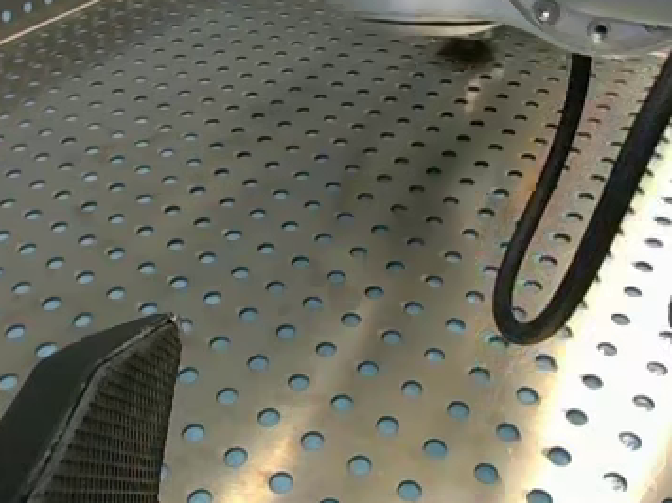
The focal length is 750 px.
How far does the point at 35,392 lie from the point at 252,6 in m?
0.44

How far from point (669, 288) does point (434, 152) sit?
12.4 cm

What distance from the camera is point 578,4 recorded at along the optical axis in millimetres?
173

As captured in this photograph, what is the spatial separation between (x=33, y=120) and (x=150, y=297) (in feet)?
0.50

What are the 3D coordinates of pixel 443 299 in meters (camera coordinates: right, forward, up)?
(0.040, 0.277, -0.018)

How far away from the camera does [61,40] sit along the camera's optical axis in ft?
1.46

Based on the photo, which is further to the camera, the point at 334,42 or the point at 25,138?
the point at 334,42

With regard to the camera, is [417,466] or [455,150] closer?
[417,466]

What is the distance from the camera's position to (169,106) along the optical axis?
1.259 feet

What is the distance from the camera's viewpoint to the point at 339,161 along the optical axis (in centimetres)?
34.4

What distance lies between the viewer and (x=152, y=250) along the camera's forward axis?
0.30 m

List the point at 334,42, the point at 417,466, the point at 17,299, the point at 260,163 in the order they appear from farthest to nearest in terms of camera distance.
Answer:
the point at 334,42 > the point at 260,163 > the point at 17,299 > the point at 417,466

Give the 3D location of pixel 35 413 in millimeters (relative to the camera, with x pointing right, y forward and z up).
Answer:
(-30, 76, -16)

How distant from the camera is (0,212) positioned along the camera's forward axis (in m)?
0.32

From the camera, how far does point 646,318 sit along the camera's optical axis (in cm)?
26.8

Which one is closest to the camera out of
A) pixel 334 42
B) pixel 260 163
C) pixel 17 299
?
pixel 17 299

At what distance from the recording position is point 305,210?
31.7cm

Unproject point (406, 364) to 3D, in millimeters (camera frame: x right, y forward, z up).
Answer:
(24, 254, -38)

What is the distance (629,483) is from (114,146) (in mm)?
265

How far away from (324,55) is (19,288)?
0.729 feet

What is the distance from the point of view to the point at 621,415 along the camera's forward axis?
0.776ft

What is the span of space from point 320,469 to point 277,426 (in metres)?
0.02

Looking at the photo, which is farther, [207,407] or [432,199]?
[432,199]
